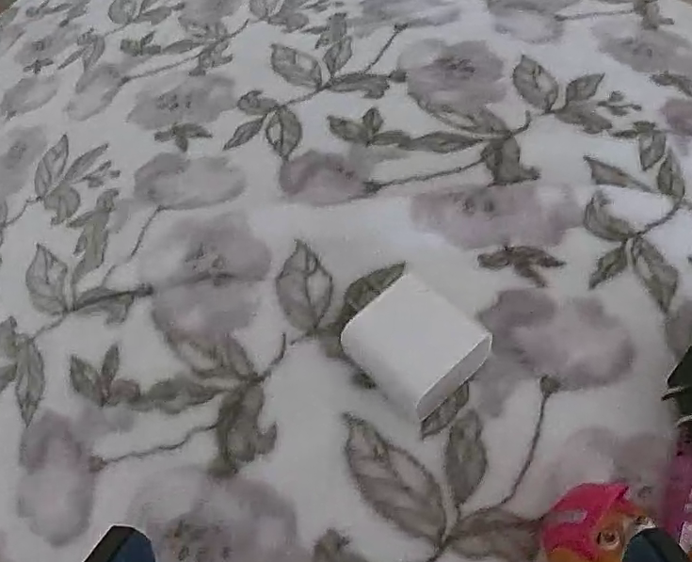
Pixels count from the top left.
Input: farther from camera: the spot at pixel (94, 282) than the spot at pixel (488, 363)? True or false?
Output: true
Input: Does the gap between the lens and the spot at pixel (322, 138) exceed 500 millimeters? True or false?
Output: false
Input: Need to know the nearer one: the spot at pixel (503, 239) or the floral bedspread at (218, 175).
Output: the spot at pixel (503, 239)
